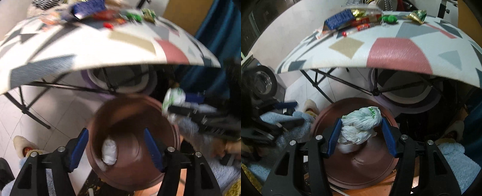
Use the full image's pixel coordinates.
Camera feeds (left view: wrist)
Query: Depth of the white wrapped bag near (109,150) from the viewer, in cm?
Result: About 35.4cm
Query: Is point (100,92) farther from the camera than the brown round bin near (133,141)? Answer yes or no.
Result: No
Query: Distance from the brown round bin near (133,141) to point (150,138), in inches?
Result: About 13.9in
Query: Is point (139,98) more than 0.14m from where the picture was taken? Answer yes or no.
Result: Yes
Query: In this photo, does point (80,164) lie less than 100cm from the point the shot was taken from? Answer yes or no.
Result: Yes
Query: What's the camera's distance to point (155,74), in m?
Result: About 0.586m
